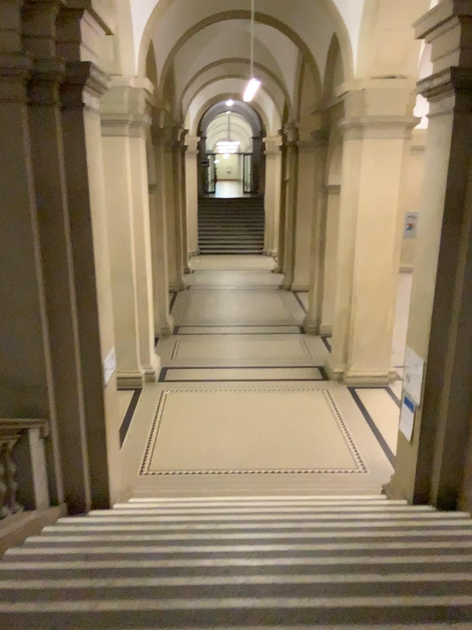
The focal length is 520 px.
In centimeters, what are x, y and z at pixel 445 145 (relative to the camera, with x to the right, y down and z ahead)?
(174, -134, 429)

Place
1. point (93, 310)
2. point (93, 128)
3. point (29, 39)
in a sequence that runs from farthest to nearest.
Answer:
point (93, 310) > point (93, 128) > point (29, 39)

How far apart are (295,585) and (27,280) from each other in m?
2.95

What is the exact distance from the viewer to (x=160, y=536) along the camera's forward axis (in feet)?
11.4

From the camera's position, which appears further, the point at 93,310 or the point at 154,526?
the point at 93,310

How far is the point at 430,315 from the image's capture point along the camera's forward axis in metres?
4.56

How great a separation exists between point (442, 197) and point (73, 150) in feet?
9.93

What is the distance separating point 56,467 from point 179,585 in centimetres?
223

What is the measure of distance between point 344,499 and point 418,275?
2.13 meters

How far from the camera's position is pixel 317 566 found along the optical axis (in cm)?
282

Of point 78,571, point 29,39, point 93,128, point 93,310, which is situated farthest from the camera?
point 93,310

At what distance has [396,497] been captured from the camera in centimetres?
481

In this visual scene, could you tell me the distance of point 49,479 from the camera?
14.3ft

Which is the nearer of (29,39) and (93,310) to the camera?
(29,39)

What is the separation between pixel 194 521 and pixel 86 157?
2.95 m

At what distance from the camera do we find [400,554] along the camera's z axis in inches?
120

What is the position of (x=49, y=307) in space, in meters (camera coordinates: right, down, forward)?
(-1.52, 0.00, 4.25)

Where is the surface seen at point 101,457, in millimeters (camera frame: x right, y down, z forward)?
(-1233, 1374, 4773)

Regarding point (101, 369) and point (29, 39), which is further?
point (101, 369)

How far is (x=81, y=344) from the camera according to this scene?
4531mm

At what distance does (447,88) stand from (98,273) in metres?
3.25

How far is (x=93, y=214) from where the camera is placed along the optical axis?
433 cm

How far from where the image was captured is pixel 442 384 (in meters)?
4.62
